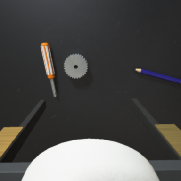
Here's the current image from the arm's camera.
### Judging from the image, how far is the screwdriver at pixel (48, 65) from the gear at pixel (77, 62)?
0.059 m

### Need depth of the pencil at pixel (161, 76) from the camera.
0.281 m

### How much distance separates the camera from point (85, 21)?
0.245 m

### Report the depth value at point (38, 62).
0.268 m

